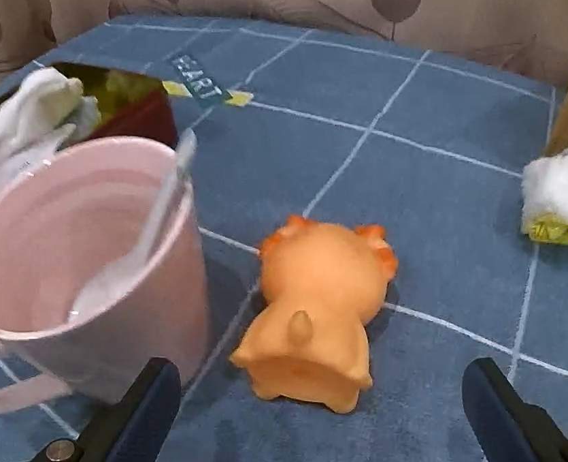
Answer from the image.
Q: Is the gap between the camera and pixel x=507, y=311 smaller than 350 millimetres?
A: Yes
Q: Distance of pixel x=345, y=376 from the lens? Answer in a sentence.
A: From where the picture was taken, pixel x=345, y=376 is about 136 millimetres away.
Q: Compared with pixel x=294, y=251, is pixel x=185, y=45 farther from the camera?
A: Yes
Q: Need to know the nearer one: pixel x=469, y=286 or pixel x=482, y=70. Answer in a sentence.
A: Checking pixel x=469, y=286 against pixel x=482, y=70, the one with less depth is pixel x=469, y=286.
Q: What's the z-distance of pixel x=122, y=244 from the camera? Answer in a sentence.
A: Pixel x=122, y=244 lies at roughly 188 millimetres from the camera.
